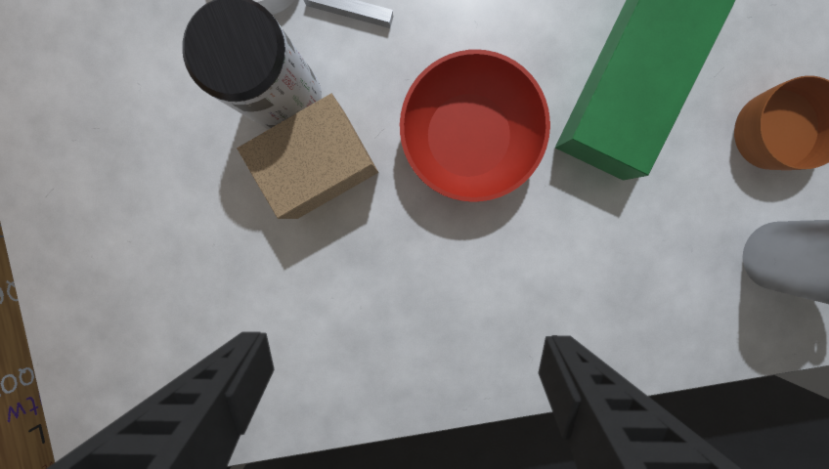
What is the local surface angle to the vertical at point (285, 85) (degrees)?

0

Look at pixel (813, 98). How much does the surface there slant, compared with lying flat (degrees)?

81

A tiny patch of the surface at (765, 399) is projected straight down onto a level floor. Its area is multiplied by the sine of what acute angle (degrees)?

0

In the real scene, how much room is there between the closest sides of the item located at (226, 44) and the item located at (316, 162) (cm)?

0.4

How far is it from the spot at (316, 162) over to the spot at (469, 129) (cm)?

15.4

